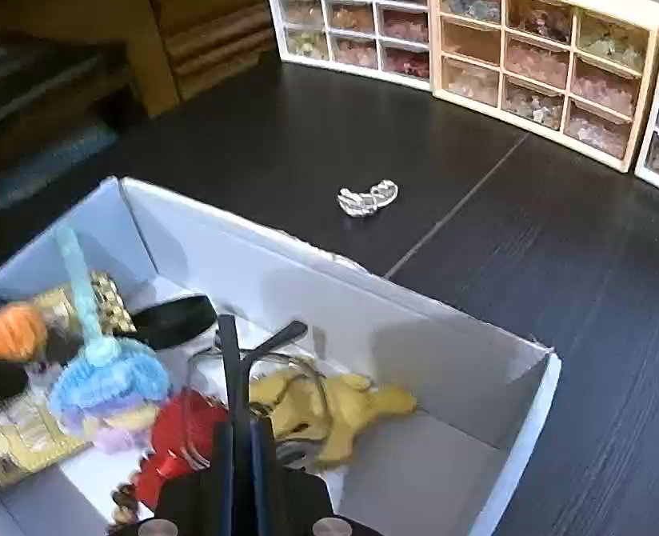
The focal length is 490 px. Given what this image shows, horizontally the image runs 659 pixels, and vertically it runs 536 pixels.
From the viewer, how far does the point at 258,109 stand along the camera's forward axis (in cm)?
42.1

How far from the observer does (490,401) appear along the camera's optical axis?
0.171 metres

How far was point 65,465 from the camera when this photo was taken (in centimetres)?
18.8

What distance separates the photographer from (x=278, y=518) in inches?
3.11

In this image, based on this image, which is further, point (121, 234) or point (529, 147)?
point (529, 147)

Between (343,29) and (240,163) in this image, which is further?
(343,29)

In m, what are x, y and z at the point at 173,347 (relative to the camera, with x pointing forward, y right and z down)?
(0.233, -0.077, 0.039)

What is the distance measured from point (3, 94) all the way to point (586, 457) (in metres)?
0.607

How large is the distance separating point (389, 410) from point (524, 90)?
0.291 m

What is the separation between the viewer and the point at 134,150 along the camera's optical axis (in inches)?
15.52

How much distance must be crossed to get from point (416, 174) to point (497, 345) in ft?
0.646

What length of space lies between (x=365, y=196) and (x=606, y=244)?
0.156 meters

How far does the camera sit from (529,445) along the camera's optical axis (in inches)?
4.80

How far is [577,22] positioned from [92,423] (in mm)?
377

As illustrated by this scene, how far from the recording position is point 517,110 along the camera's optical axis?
1.214 feet

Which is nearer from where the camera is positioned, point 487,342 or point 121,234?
point 487,342

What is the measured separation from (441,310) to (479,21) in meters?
0.287

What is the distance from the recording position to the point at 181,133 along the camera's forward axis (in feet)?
1.327

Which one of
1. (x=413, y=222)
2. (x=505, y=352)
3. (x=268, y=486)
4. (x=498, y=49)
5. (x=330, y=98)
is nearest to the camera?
(x=268, y=486)

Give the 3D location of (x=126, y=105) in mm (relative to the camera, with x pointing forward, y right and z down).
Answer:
(572, -251, -215)

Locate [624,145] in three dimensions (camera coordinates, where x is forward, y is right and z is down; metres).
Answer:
(0.316, 0.226, -0.095)

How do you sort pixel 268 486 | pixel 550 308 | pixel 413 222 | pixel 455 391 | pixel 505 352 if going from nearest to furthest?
1. pixel 268 486
2. pixel 505 352
3. pixel 455 391
4. pixel 550 308
5. pixel 413 222

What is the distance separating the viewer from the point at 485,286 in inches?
10.01
